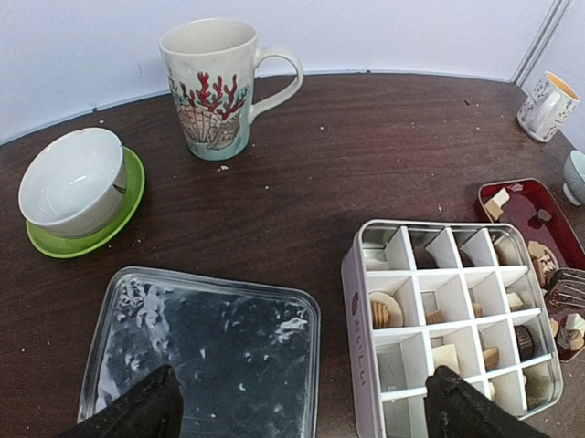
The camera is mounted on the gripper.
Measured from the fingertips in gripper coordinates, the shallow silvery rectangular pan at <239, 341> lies 52 mm left, 95 mm down and 113 mm forward.
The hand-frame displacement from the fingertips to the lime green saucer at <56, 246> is 245 mm left, 29 mm down and 145 mm forward.
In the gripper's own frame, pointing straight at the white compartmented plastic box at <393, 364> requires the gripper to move down.
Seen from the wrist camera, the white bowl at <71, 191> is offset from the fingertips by 246 mm left.
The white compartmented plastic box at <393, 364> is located 170 mm from the end effector's fingertips.
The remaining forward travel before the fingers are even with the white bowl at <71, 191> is 190 mm.
